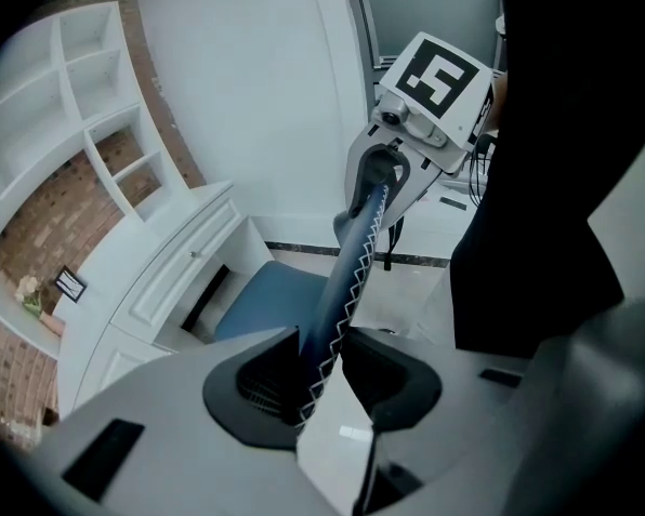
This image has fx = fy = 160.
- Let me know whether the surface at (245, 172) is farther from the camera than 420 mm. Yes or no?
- Yes.
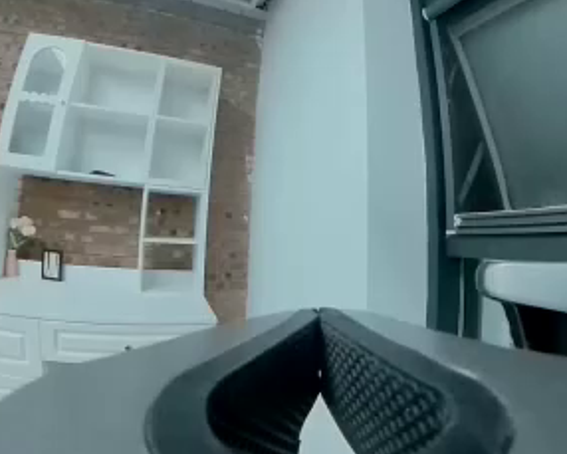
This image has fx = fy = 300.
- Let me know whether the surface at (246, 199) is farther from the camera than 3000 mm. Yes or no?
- No.
